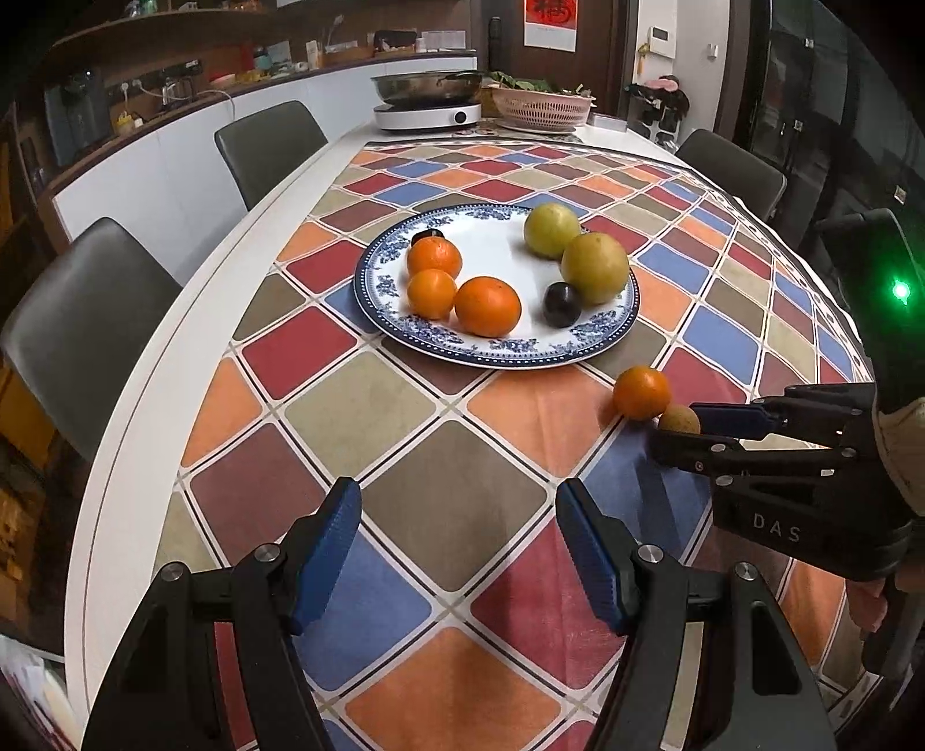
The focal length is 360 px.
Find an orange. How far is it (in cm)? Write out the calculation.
Location: (486, 303)
Edge pixels: (455, 300), (520, 313)
Apparent span = √((520 - 455)² + (313 - 300)²) = 66 px
Actual span ≈ 4.0 cm
Depth = focal length × actual span / apparent span = 360 × 4.0 / 66 = 21.8 cm
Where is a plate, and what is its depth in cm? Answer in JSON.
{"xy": [486, 233], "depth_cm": 30.5}
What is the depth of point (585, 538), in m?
0.087
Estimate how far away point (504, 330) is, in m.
0.211
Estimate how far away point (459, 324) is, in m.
0.227
